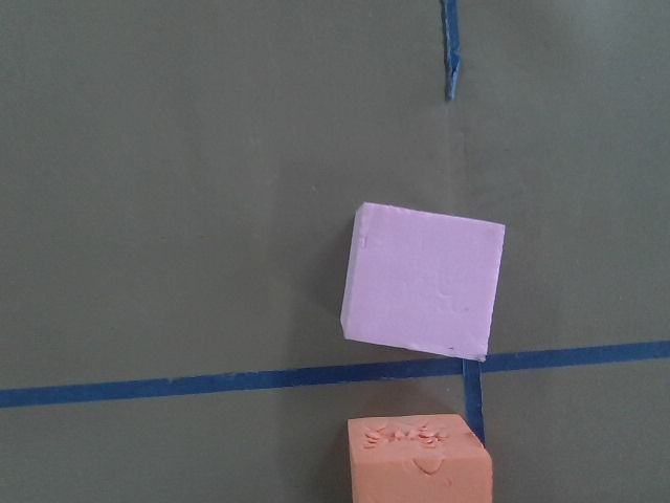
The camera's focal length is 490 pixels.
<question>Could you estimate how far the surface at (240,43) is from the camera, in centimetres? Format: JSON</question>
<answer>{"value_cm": 26.6}</answer>
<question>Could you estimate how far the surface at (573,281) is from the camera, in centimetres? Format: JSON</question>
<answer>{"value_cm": 27.1}</answer>
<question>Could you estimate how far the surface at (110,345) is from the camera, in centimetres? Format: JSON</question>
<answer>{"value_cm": 26.5}</answer>
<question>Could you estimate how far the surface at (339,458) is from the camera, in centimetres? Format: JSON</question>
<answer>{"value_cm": 26.7}</answer>
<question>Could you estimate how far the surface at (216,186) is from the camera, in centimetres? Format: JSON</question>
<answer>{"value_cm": 26.6}</answer>
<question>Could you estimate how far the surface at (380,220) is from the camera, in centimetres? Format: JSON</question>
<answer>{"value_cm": 20.8}</answer>
